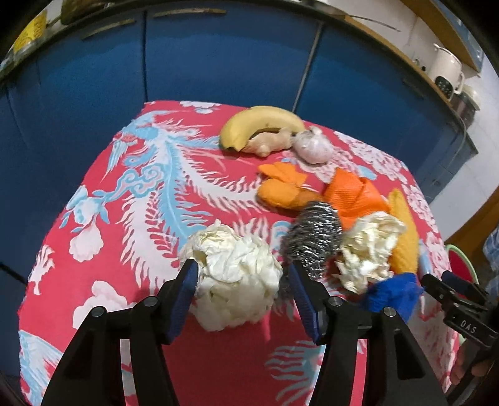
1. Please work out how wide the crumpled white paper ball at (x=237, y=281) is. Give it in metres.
0.052
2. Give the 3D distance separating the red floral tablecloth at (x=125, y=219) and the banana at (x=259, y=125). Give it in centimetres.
19.6
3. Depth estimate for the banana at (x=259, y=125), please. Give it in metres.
0.237
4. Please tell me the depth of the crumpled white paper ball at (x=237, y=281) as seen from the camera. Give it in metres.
0.106
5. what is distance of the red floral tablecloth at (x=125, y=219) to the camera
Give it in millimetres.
148
